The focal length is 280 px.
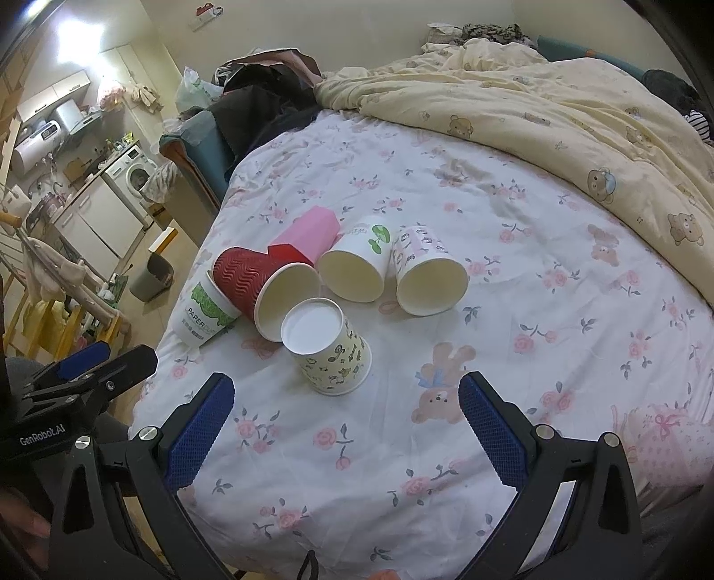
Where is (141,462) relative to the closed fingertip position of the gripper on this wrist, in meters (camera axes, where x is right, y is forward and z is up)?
(-0.059, -0.078, -0.011)

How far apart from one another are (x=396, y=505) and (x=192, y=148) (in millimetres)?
703

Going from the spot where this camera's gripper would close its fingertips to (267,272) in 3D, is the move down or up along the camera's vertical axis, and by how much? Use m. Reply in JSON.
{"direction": "up", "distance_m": 0.060}

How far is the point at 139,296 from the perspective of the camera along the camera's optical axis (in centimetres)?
128.9

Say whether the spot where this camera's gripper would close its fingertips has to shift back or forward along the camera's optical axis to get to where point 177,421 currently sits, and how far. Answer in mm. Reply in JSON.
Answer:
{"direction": "back", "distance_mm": 56}

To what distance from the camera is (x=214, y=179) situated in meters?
0.566

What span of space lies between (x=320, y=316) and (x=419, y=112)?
0.518 m

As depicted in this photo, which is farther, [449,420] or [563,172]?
[563,172]

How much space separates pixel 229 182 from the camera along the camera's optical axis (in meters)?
0.600

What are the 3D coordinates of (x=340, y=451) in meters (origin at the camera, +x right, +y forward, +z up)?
(-0.004, 0.207, -0.131)

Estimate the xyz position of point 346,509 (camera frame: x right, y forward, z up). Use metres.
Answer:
(0.001, 0.162, -0.159)

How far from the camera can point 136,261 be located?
6.049 ft

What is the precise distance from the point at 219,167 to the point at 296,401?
0.597m

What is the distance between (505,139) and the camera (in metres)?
0.350

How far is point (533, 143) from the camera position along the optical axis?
12.13 inches

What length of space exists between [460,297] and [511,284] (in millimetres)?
65

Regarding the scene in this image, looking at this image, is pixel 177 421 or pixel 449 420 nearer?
pixel 177 421

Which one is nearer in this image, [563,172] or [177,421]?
[177,421]

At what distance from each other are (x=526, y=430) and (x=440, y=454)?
137 millimetres

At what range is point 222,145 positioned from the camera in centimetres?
58.4

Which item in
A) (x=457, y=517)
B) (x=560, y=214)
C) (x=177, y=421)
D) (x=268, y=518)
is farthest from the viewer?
(x=560, y=214)

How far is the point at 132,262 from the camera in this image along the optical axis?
186.6 centimetres

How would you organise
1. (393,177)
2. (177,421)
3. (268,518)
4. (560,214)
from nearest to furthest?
(177,421) → (268,518) → (560,214) → (393,177)

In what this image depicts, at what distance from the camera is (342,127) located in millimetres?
636

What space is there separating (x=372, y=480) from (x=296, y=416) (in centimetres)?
9.4

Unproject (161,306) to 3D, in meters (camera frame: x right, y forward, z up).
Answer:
(-1.017, 1.274, -0.049)

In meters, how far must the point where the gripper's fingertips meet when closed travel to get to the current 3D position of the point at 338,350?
0.079
